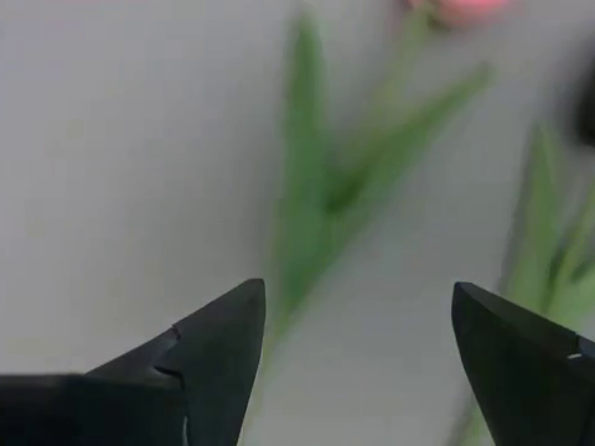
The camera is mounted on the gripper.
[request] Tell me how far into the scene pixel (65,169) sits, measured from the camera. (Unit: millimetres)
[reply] 134
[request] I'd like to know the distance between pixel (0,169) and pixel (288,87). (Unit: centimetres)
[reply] 9.6
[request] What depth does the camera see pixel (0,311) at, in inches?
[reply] 5.8
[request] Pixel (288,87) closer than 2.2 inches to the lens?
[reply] no
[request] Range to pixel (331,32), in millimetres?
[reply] 127
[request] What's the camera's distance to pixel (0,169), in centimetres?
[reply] 13.3
